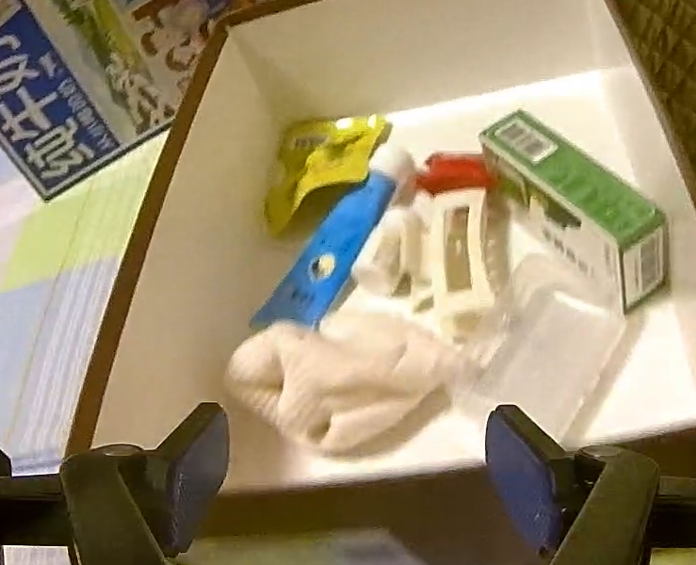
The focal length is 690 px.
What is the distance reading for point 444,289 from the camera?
363mm

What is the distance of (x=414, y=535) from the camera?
0.24 meters

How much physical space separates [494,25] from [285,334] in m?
0.26

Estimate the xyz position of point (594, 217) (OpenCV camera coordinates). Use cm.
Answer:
(11.5, -2.9, 31.4)

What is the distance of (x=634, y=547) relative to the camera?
7.1 cm

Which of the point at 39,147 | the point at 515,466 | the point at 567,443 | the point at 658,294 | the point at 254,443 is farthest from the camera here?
the point at 39,147

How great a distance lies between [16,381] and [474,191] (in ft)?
1.14

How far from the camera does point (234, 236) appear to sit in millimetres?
422

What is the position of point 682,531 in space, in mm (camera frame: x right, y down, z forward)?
(44, 34, 83)

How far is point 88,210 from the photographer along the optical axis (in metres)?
0.58

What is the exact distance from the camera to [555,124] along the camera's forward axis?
1.470ft

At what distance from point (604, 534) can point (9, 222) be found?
2.145 feet

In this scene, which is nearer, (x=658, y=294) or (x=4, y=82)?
(x=658, y=294)

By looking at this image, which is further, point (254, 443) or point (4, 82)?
point (4, 82)

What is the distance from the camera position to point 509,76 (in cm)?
47.6

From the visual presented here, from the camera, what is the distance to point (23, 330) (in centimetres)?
50.9

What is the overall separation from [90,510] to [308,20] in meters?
0.43

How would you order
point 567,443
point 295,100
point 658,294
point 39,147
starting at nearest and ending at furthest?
point 567,443 → point 658,294 → point 295,100 → point 39,147

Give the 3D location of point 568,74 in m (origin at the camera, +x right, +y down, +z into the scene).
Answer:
(0.157, -0.147, 0.471)

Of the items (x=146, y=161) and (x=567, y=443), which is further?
(x=146, y=161)

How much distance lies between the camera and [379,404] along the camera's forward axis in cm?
32.9

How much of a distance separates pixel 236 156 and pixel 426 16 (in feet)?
0.51

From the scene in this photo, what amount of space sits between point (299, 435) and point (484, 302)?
0.370 ft
